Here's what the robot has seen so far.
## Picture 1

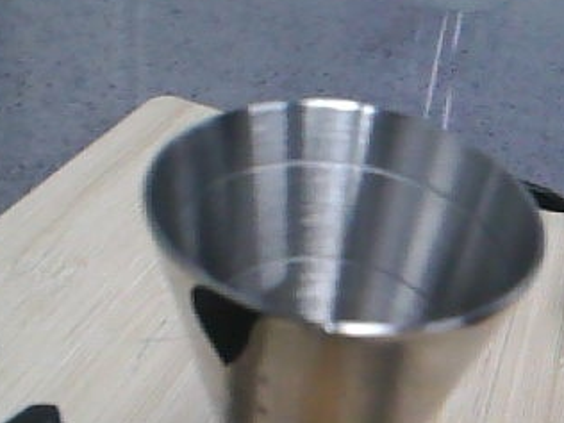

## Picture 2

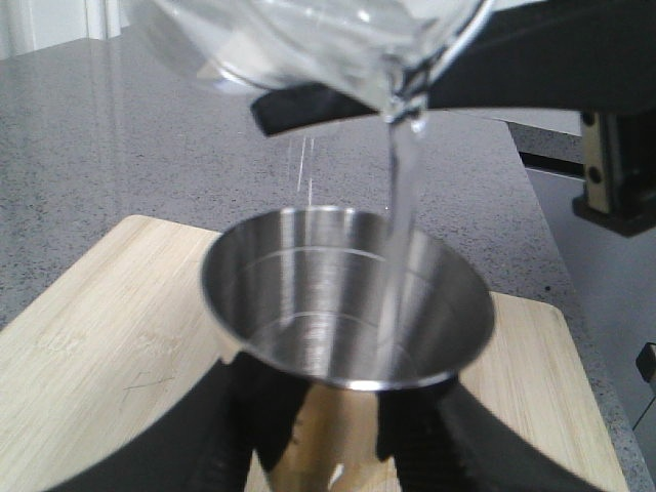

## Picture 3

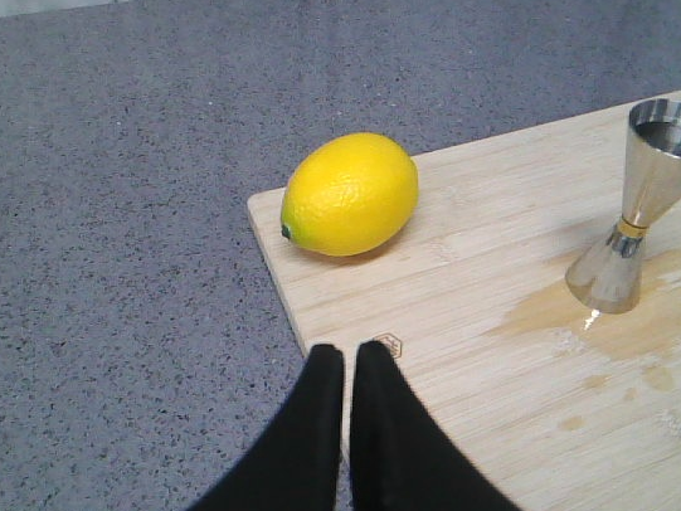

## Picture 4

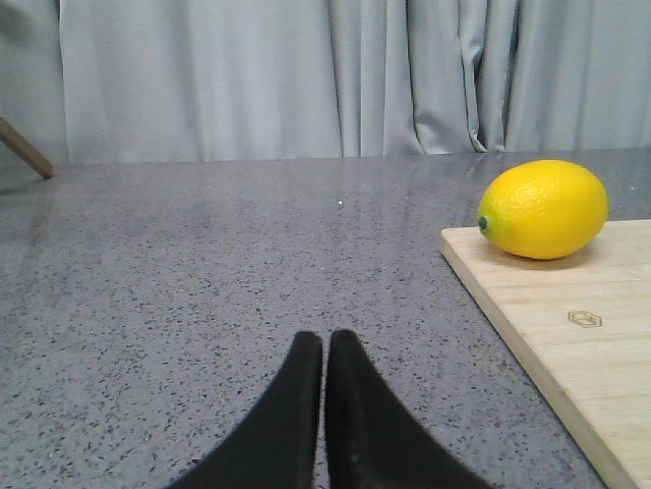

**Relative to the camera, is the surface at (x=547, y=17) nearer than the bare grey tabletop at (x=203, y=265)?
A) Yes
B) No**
B

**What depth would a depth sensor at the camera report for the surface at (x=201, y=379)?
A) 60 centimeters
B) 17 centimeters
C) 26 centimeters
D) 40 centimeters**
C

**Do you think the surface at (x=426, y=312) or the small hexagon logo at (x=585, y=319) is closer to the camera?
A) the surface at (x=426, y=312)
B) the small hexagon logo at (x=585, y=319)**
B

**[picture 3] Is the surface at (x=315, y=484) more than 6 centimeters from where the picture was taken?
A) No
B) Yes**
B

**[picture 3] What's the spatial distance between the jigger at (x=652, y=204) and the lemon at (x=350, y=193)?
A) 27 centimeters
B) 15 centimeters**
B

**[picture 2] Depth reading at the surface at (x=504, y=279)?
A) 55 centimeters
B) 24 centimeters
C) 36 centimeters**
C

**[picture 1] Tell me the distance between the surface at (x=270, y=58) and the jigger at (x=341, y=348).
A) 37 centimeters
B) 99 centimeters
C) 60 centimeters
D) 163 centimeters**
A

